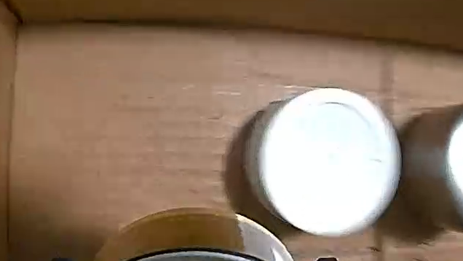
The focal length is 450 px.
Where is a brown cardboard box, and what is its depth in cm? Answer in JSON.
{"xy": [137, 25], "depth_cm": 22.2}
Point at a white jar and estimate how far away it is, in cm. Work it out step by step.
Pixel: (324, 149)
Edges: (322, 88), (322, 235)
Size in the image = 235 - 88 = 147 px
Real size ≈ 6.6 cm
Depth = focal length · real size / size in the image = 450 · 6.6 / 147 = 20.2 cm
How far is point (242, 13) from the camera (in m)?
0.210
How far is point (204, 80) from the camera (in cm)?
22.5
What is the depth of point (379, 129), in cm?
19.6
